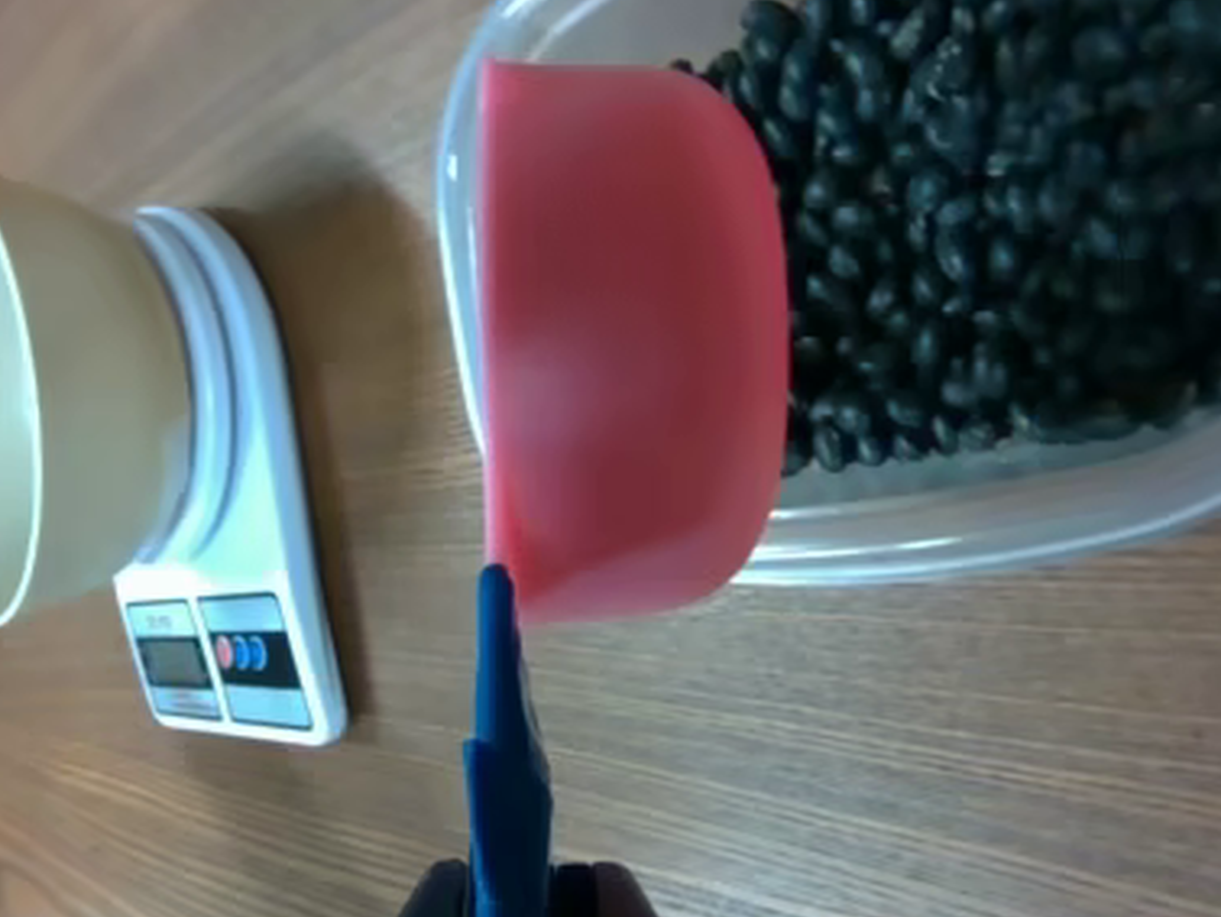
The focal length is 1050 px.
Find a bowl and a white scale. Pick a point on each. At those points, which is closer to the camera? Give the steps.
Bowl: at (34, 354), depth ≈ 31.9 cm
White scale: at (218, 594), depth ≈ 42.4 cm
Comparison: 31.9 < 42.4
Closer: bowl
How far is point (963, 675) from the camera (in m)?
0.23
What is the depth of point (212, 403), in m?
0.38
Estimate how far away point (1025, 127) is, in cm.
16.7
